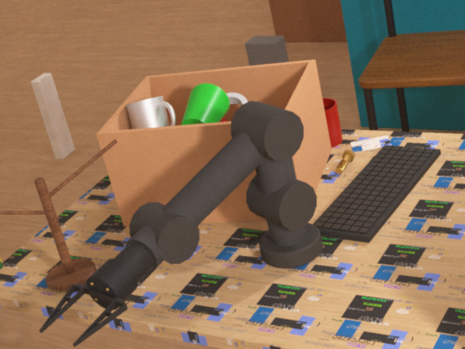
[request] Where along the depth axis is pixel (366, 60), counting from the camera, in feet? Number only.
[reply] 12.1
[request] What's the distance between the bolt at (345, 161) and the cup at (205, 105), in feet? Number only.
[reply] 1.1
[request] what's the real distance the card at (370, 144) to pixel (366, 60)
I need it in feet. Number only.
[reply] 5.3
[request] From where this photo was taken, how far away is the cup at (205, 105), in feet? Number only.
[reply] 6.4
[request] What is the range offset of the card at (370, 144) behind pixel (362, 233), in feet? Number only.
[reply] 1.2
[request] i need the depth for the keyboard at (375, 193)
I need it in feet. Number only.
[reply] 6.2
